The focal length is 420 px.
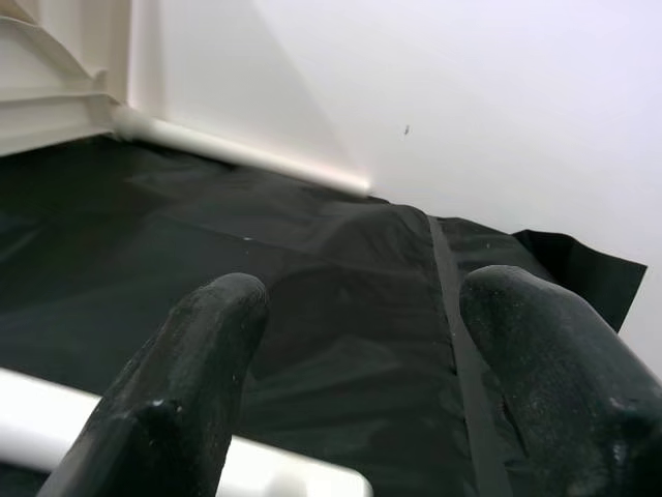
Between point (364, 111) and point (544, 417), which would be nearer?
point (544, 417)

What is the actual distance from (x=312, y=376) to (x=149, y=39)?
0.590 meters

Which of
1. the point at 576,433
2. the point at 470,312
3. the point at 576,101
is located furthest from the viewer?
the point at 576,101

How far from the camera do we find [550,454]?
0.066 meters

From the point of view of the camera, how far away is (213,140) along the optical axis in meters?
0.616

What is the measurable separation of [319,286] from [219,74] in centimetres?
44.0

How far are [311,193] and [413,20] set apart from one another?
0.871 feet

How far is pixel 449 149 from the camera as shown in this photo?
0.581 meters

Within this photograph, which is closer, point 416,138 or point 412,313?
point 412,313

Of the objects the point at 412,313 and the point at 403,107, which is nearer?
the point at 412,313

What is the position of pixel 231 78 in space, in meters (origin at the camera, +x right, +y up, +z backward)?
(-0.140, 0.238, -0.604)

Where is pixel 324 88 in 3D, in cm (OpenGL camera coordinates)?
(-0.5, 21.7, -59.0)

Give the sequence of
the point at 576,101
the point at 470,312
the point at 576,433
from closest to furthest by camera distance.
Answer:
the point at 576,433 < the point at 470,312 < the point at 576,101

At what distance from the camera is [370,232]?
17.15 inches

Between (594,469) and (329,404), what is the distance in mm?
143

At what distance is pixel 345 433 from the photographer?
17.5 centimetres

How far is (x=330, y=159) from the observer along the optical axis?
2.018 ft

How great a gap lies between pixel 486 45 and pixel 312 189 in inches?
11.61

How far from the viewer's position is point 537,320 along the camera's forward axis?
74 millimetres

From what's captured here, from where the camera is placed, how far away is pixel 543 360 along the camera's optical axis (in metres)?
0.070

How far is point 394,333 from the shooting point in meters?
0.259

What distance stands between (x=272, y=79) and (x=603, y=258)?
0.478 m

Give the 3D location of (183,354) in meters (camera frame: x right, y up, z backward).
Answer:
(-0.022, -0.017, -0.064)
